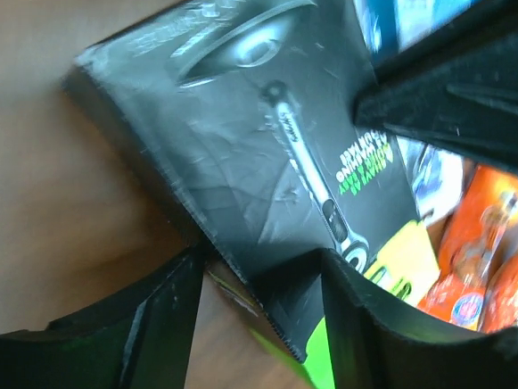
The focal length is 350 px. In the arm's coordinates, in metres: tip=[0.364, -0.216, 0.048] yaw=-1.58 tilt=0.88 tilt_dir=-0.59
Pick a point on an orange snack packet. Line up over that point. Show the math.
Orange snack packet: at (511, 292)
Spot straight below the gripper: (261, 253)
Gap right in the image ≈ 0.310 m
Gap up in the image ≈ -0.099 m
Image right, in the arm's axes = (cos(yaw), sin(yaw)) = (cos(-1.58), sin(-1.58)) = (-0.009, -1.000)
Image up, in the arm's axes = (-sin(yaw), cos(yaw)) = (1.000, -0.009)
Move = gap right · image right + gap up · image up = 0.310 · (-0.009, -1.000) + (-0.099) · (1.000, -0.009) = (-0.102, -0.309) m
New position = tip + move = (0.364, -0.216) + (-0.102, -0.309) = (0.262, -0.525) m
Length of the move = √((-0.102)² + (-0.309)²) = 0.325 m
Lined up before the move (within 0.02 m)? 0.325 ≥ 0.02, so no
